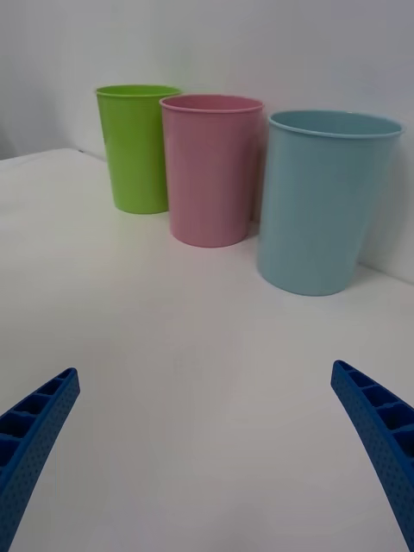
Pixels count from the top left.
Please report the distance between the lens and the light blue bin @ [329, 203].
A: 404 millimeters
B: 220 millimeters
C: 120 millimeters
D: 742 millimeters
Answer: A
Find the distance between the pink bin @ [210, 168] and the camera.
A: 511 millimeters
B: 289 millimeters
Answer: A
Which has more distance from the camera: the surface at [175, 430] or the surface at [284, 84]?
A: the surface at [284, 84]
B: the surface at [175, 430]
Answer: A
Depth-wise, which is further back, the surface at [127, 46] or the surface at [322, 369]?
A: the surface at [127, 46]
B: the surface at [322, 369]
Answer: A
